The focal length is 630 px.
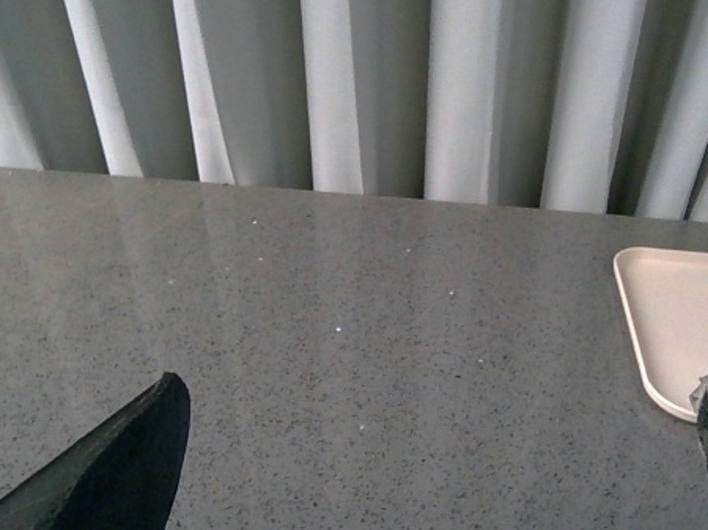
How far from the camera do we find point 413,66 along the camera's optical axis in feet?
2.15

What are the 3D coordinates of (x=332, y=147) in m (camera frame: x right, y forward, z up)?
(-0.023, 0.692, 0.129)

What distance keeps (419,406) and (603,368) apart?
0.477 ft

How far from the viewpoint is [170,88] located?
0.71 m

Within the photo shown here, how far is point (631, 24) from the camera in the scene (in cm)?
55.8

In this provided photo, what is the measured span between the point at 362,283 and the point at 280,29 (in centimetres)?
29.0

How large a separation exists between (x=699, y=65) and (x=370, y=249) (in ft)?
1.16

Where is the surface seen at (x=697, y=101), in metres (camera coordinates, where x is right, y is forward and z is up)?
(0.329, 0.585, 0.157)

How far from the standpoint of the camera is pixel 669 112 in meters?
0.61

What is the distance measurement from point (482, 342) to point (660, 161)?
316 millimetres

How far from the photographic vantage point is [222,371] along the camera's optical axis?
46.2 centimetres

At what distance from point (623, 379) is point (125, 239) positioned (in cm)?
47.6

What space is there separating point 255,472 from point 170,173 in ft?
1.58

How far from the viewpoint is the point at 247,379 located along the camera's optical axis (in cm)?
45.5

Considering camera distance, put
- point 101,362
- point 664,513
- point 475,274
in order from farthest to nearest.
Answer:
point 475,274
point 101,362
point 664,513

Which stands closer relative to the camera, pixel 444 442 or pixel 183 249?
pixel 444 442

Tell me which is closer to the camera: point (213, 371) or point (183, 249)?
point (213, 371)

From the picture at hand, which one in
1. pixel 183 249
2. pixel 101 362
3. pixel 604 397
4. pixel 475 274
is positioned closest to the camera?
pixel 604 397

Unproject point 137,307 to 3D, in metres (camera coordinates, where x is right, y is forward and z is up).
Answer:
(-0.181, 0.533, -0.036)

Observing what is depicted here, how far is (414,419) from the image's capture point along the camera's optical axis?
1.374 ft

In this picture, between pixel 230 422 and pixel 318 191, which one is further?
pixel 318 191

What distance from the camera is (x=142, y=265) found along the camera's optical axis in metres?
0.59

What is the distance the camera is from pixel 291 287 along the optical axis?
1.831 ft
